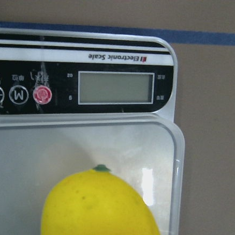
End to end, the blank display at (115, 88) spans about 5.6 centimetres.
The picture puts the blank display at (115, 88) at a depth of 17.8 centimetres.
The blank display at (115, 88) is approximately 2.3 centimetres in width.
